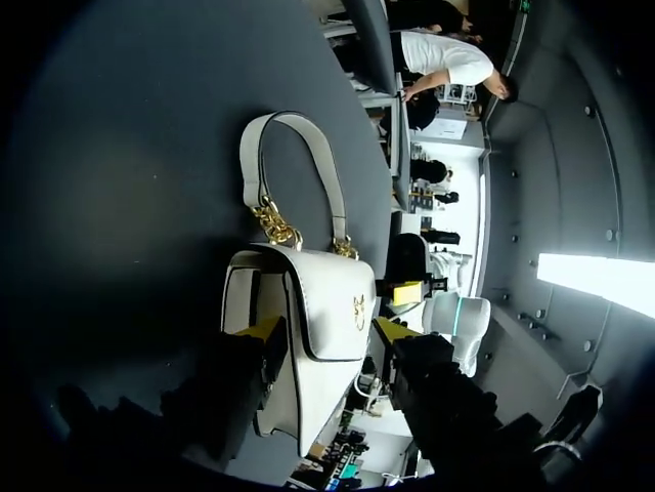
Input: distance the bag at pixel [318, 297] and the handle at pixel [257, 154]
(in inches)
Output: 3.6 in
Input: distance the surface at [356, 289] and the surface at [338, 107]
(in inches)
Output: 9.4 in
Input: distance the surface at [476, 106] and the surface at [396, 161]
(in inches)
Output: 138.1 in
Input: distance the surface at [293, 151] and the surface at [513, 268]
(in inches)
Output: 188.5 in
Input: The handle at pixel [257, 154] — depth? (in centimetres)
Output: 11.5 cm
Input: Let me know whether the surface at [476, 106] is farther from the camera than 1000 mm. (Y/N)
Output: Y
